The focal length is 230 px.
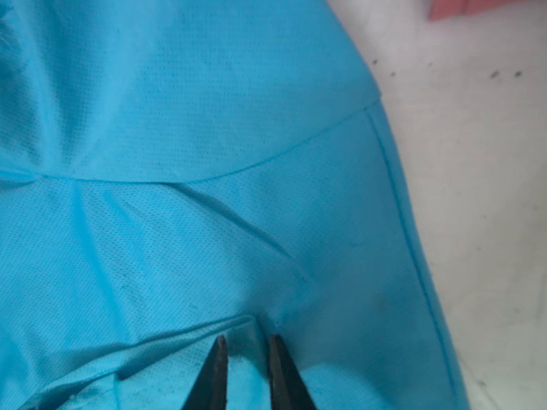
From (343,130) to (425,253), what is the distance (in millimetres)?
51

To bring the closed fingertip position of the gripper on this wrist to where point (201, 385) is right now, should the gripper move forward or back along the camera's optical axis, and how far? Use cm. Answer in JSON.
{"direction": "back", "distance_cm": 2.9}

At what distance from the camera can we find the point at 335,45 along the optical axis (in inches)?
3.08

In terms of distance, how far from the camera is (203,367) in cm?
6.8

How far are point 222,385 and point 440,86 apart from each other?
113mm

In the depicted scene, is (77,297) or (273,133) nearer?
(273,133)

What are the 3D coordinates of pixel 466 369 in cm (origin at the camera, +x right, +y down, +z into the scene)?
(7.2, 5.8, 9.2)

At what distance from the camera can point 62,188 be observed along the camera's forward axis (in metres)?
0.097

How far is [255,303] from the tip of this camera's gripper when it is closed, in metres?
0.017

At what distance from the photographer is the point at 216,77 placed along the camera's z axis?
0.081m

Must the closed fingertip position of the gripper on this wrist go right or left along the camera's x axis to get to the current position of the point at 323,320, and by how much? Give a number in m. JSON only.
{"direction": "right", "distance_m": 0.031}

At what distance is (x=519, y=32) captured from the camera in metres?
0.081

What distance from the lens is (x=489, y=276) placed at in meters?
0.088

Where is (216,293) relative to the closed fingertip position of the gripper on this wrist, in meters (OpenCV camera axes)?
(-0.013, -0.020, 0.003)

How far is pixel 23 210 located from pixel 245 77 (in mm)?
119

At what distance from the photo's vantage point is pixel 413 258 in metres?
0.087

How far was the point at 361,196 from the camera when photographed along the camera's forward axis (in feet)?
0.278

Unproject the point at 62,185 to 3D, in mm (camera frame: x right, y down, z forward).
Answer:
(-99, -9, 97)

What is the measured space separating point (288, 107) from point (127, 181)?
0.072 meters

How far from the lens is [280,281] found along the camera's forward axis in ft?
0.301

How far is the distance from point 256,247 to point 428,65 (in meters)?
0.083

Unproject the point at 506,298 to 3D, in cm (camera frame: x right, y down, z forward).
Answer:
(8.0, 3.1, 8.8)

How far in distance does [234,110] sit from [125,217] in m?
0.064
